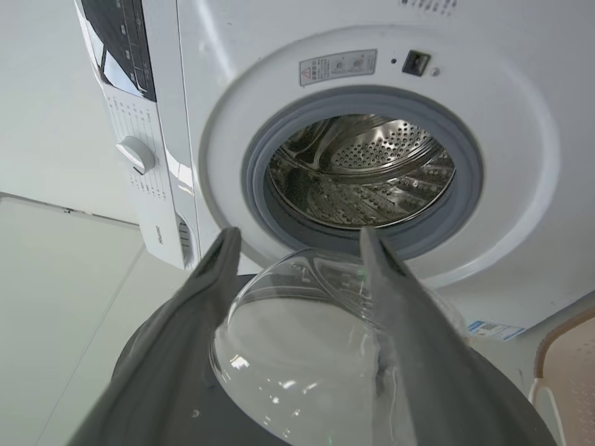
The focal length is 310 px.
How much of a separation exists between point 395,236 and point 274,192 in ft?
0.773

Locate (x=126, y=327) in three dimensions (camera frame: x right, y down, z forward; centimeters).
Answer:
(-65.0, 39.7, 115.1)

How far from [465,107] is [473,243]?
245 millimetres

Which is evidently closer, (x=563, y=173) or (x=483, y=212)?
(x=563, y=173)

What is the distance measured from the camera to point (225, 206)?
0.512 metres

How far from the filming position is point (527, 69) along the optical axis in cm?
27.7

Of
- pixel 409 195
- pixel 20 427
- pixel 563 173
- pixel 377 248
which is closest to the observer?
pixel 377 248

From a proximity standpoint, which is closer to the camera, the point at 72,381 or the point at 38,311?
the point at 72,381

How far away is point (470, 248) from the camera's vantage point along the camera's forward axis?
0.499 metres

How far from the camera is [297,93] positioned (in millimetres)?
347

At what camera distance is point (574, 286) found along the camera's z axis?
51.7cm

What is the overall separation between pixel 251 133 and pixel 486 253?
1.366ft

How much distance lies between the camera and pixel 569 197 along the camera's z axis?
1.239 feet

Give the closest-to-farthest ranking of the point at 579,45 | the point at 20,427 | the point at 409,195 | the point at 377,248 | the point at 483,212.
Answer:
the point at 377,248 < the point at 579,45 < the point at 483,212 < the point at 409,195 < the point at 20,427

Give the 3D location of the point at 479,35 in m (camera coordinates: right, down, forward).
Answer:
(0.161, -0.166, 0.264)

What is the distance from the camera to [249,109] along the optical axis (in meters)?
0.368

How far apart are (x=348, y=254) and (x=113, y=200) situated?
134.2 centimetres

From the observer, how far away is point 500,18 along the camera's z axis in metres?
0.250

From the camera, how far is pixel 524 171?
0.377m

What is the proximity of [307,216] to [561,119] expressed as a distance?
0.397m

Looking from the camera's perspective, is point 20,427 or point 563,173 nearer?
point 563,173

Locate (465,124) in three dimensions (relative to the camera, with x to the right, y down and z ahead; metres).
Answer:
(0.193, -0.114, 0.349)

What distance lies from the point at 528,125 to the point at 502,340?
24.04 inches
